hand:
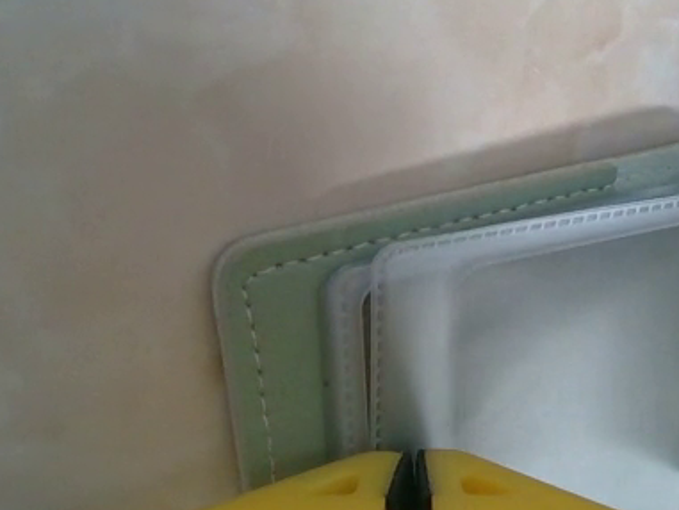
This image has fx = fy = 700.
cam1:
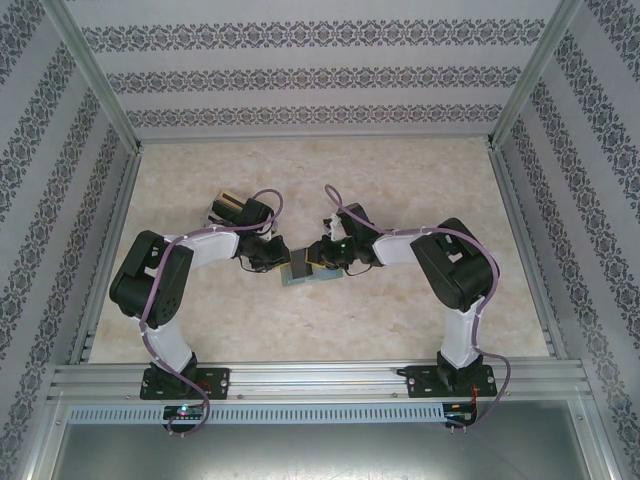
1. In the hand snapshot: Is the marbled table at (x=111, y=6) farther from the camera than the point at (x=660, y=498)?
no
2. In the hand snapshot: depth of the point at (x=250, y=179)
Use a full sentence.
From the lens, the point at (x=250, y=179) is about 8 cm away.
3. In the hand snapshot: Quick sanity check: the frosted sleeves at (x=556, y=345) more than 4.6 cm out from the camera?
yes
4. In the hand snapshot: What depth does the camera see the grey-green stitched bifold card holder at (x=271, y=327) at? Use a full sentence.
The distance from the camera to the grey-green stitched bifold card holder at (x=271, y=327) is 8 cm.
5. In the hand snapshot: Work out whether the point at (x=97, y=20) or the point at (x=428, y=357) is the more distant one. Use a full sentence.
Of the pair the point at (x=97, y=20) and the point at (x=428, y=357), the one farther out is the point at (x=428, y=357).
